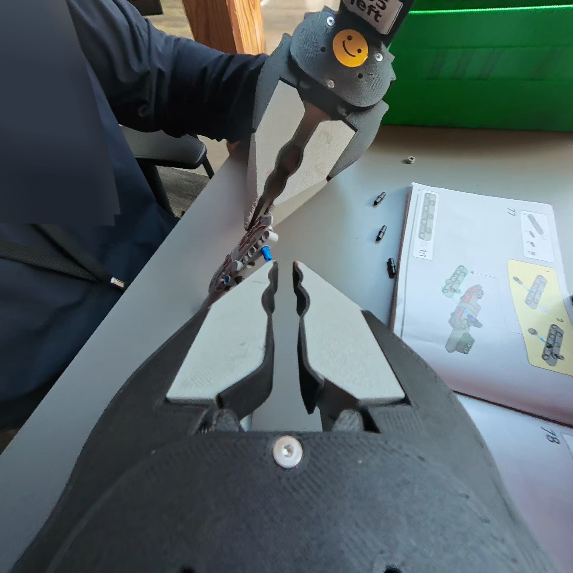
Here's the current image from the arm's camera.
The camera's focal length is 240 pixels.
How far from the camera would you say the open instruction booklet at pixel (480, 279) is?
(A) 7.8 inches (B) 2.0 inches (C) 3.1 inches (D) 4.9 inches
A
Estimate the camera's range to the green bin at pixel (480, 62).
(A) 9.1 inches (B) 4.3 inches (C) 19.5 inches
A
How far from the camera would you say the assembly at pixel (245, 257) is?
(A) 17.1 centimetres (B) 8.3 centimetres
A
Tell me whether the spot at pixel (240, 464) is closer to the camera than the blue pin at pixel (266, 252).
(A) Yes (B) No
A
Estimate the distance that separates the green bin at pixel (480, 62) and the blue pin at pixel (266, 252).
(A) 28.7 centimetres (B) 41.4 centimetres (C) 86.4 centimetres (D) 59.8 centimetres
A
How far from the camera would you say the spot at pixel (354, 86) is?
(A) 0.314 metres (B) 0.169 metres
B
